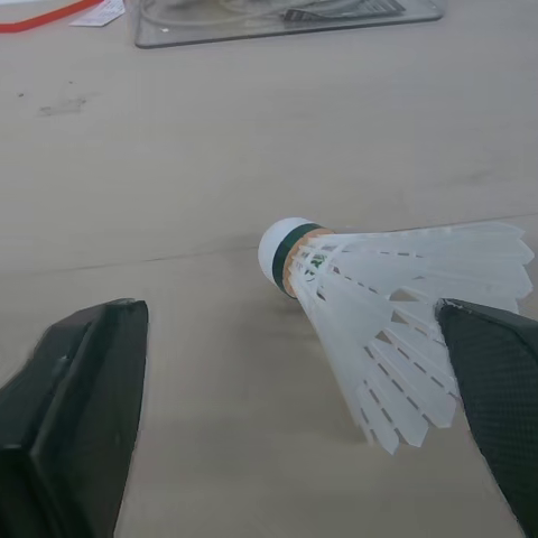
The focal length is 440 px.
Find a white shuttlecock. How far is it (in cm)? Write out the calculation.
Position in the image: (369, 290)
Opposite edges: (391, 453), (396, 232)
Apparent size = sqrt((396 - 391)^2 + (453 - 232)^2) = 221 px
True size: about 6.0 cm
Depth = focal length * true size / apparent size = 440 * 6.0 / 221 = 11.9 cm
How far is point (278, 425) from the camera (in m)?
0.119
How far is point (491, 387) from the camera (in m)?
0.079
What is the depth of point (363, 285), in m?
0.125
